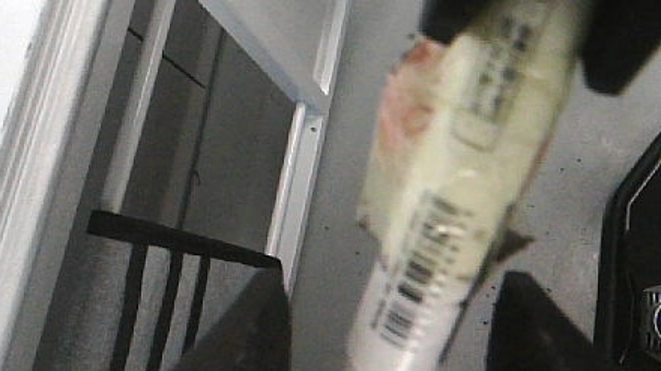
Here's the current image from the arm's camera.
**What two moves in the plane at right angles to the fingers would put the TCP in line with the marker at (437, 235)?**
In the plane normal to the approach direction, the tool must move to align with the marker at (437, 235) by 0.6 cm to the right and 2.5 cm up.

